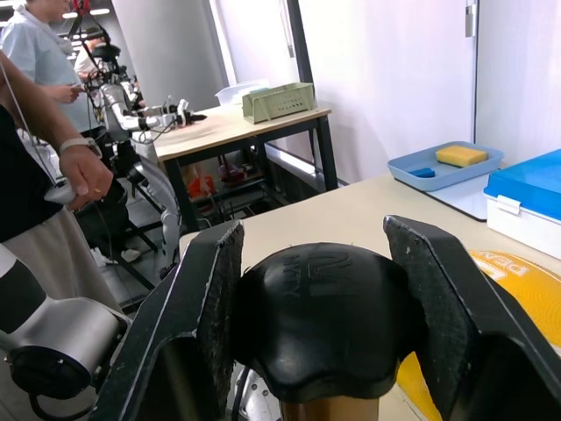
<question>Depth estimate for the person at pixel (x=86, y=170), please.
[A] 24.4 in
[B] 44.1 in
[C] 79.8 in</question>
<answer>A</answer>
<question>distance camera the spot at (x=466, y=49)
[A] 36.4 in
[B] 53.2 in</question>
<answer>A</answer>
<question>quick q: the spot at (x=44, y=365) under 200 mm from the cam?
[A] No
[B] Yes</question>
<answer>A</answer>
